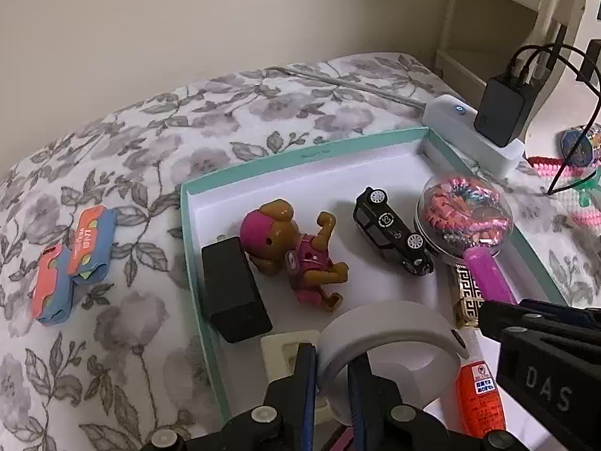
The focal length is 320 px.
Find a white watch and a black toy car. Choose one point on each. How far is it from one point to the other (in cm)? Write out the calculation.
White watch: pixel (370, 326), depth ≈ 10.7 cm
Black toy car: pixel (396, 243), depth ≈ 20.1 cm
Gap in the image plane ≈ 4.7 cm
Depth gap = 20.1 - 10.7 = 9.4 cm
Straight-line distance = √(gap in the image plane² + depth gap²) = √(4.7² + 9.4²) = 10.5 cm
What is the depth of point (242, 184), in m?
0.251
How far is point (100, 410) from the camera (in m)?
0.166
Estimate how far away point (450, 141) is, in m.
0.309
